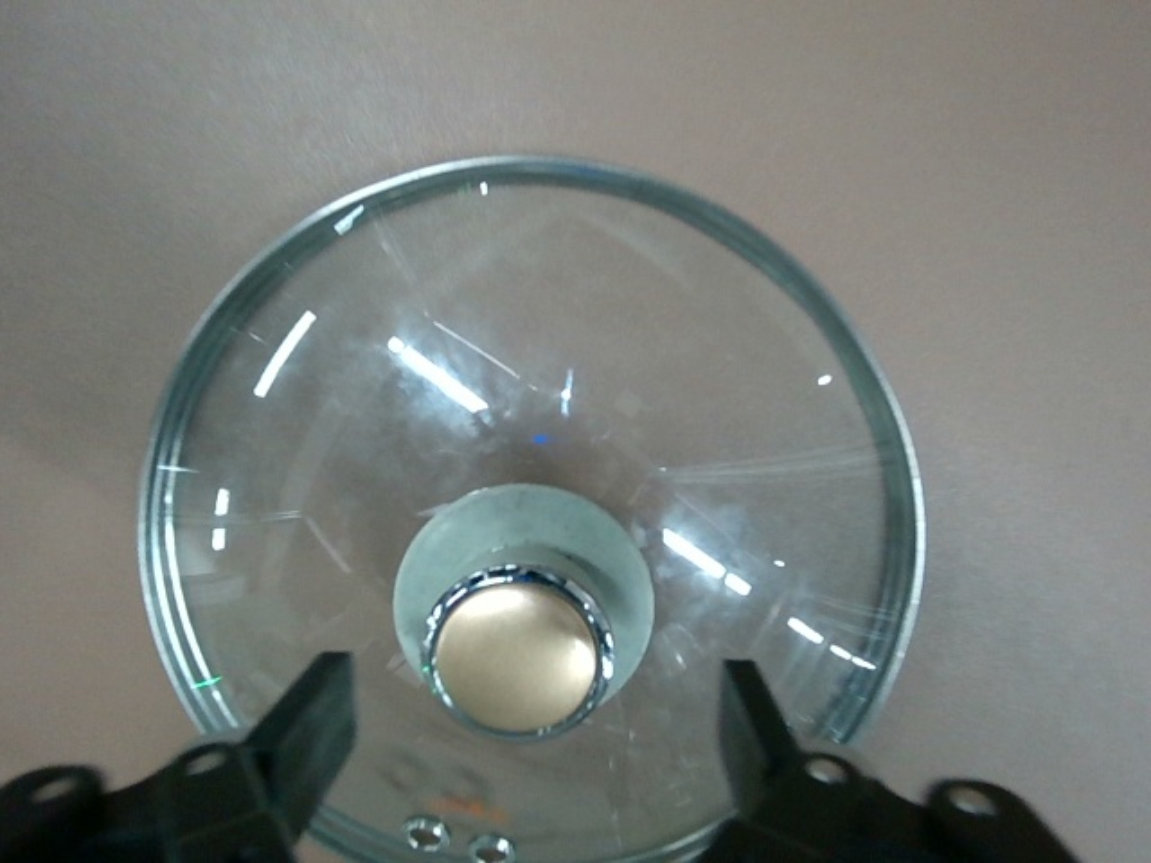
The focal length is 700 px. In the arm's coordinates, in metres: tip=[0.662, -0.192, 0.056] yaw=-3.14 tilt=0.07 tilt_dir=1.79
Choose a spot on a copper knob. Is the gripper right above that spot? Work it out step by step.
Copper knob: at (517, 657)
Going straight down, the gripper lands at: (537, 702)
Error right in the image ~ -0.003 m
Error up in the image ~ 0.021 m
Image right, in the arm's axes = (cos(yaw), sin(yaw)) = (cos(-3.14), sin(-3.14)) = (-1.000, -0.002)
Image up, in the arm's axes = (-sin(yaw), cos(yaw)) = (0.002, -1.000)
Move = error right * image right + error up * image up = -0.003 * (-1.000, -0.002) + 0.021 * (0.002, -1.000) = (0.003, -0.021) m
Goal = tip + move = (0.662, -0.192) + (0.003, -0.021) = (0.665, -0.213) m
Length of the move = sqrt(0.003**2 + (-0.021)**2) = 0.021 m
Lined up (within 0.02 m)? 0.021 >= 0.02, so no
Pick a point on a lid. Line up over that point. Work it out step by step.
Lid: at (540, 340)
Going straight down, the gripper lands at: (537, 702)
Error right in the image ~ 0.001 m
Error up in the image ~ 0.084 m
Image right, in the arm's axes = (cos(yaw), sin(yaw)) = (cos(-3.14), sin(-3.14)) = (-1.000, -0.002)
Image up, in the arm's axes = (-sin(yaw), cos(yaw)) = (0.002, -1.000)
Move = error right * image right + error up * image up = 0.001 * (-1.000, -0.002) + 0.084 * (0.002, -1.000) = (-0.001, -0.084) m
Goal = tip + move = (0.662, -0.192) + (-0.001, -0.084) = (0.661, -0.276) m
Length of the move = sqrt((-0.001)**2 + (-0.084)**2) = 0.084 m
Lined up already (within 0.02 m)? 0.084 >= 0.02, so no
